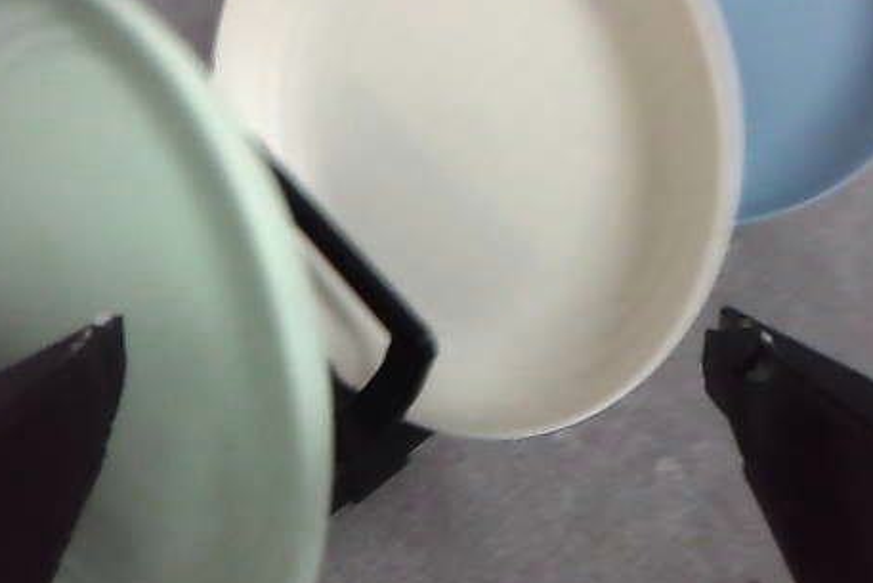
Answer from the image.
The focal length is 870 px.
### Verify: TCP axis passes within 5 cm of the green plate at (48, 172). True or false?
False.

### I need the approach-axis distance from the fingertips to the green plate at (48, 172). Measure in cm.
Still 10.0 cm.

